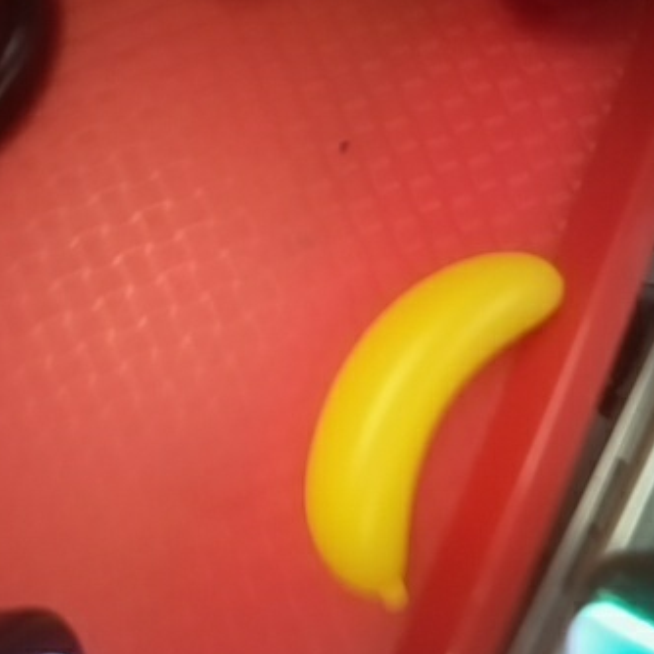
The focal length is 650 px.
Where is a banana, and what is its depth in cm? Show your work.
Location: (433, 339)
Edges: (330, 568), (492, 253)
Size in the image = sqrt((492 - 330)^2 + (568 - 253)^2) = 354 px
Real size: about 8.2 cm
Depth = focal length * real size / size in the image = 650 * 8.2 / 354 = 15.1 cm
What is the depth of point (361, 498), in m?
0.145
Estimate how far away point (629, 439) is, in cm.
15.2
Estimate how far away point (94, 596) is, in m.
0.158
